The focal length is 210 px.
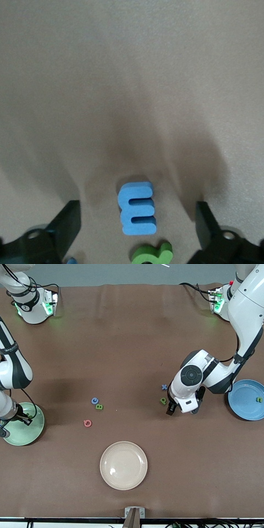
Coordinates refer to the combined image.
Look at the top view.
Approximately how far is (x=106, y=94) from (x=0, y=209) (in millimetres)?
119

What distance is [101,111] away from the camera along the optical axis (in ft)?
0.46

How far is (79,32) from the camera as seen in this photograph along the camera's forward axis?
13.3cm

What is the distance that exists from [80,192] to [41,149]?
40mm

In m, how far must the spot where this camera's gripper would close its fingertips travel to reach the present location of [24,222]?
0.09

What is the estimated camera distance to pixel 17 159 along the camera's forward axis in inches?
6.17

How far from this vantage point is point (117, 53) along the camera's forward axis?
0.431 ft

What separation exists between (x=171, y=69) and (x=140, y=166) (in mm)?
66

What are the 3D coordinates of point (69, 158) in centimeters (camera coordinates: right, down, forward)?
(-4.3, 1.8, 15.1)

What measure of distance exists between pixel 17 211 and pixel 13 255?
67 millimetres

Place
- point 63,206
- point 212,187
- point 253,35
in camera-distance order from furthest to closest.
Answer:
point 63,206 > point 212,187 > point 253,35

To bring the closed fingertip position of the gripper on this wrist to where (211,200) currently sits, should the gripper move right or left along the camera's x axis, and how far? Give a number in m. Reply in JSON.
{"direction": "right", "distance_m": 0.049}

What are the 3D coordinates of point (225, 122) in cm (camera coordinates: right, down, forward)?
(5.9, -0.6, 12.9)

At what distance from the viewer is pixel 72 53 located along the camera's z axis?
0.14 metres

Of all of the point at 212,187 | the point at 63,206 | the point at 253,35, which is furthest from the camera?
the point at 63,206

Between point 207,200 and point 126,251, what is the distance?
7.2cm

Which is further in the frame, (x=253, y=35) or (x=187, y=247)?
(x=187, y=247)

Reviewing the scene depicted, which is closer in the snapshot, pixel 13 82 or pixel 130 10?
pixel 130 10

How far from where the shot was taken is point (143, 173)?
14.4 cm

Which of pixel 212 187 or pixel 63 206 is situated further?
pixel 63 206

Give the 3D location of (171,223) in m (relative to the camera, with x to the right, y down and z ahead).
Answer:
(0.028, 0.065, 0.149)

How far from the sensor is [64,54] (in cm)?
13.7

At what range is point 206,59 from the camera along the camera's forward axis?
0.12 metres

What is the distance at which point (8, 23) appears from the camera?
0.455ft

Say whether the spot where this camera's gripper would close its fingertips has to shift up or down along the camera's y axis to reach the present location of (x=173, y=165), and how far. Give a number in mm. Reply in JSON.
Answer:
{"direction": "up", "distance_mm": 42}

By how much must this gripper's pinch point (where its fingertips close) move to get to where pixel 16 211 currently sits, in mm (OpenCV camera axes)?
(-90, -5, 2)
